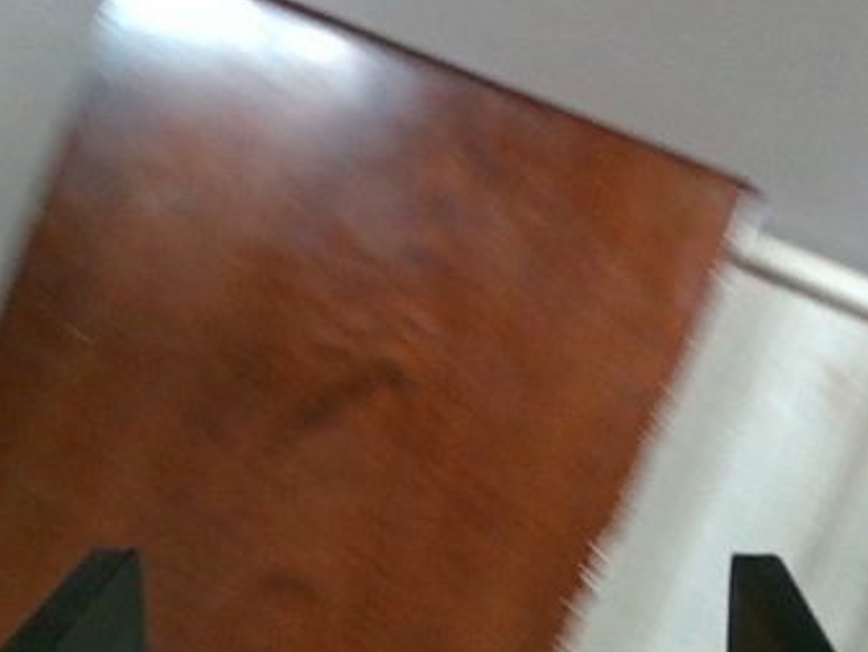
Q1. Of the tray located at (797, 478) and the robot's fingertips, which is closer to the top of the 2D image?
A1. The tray located at (797, 478).

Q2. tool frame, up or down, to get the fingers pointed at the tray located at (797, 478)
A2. Down.

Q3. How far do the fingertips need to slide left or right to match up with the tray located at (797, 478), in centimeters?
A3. Right 14.9 centimeters.

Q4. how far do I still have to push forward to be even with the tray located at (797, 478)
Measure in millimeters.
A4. Roughly 293 millimeters.

